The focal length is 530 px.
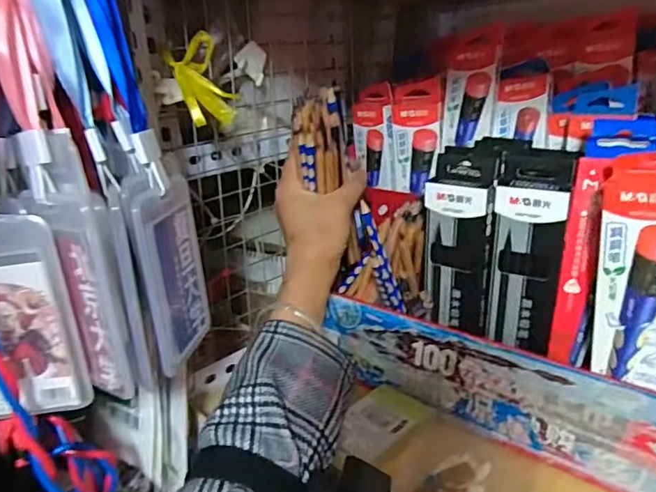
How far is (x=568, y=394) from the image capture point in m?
0.384

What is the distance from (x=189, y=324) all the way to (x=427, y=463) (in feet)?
0.701

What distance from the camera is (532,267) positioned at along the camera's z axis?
400 millimetres

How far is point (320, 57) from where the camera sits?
0.597 m

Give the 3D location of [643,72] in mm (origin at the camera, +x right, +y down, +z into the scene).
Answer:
(280, -155, 497)

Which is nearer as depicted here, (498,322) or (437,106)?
(498,322)

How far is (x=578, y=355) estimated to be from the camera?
15.67 inches

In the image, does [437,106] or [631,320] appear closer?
[631,320]

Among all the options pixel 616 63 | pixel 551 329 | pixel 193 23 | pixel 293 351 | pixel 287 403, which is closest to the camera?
pixel 287 403

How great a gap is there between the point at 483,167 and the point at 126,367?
0.936 ft

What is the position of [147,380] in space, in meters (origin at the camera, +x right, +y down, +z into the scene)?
(-0.099, 0.074, 0.284)

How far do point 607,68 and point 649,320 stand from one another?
272 mm

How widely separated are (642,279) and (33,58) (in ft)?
1.206

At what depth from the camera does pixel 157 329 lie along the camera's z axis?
295 mm

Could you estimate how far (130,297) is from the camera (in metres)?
0.273

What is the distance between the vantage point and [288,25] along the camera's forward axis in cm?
55.5

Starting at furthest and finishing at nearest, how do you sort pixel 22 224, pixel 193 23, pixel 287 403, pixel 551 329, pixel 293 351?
pixel 193 23, pixel 551 329, pixel 293 351, pixel 287 403, pixel 22 224

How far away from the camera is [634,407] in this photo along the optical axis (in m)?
0.357

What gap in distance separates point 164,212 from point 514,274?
26.0 centimetres

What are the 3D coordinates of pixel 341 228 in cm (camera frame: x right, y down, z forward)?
(1.1, -1.5, 46.0)

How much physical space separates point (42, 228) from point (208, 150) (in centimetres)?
27.0

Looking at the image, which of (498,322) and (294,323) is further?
(498,322)

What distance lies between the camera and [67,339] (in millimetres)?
274
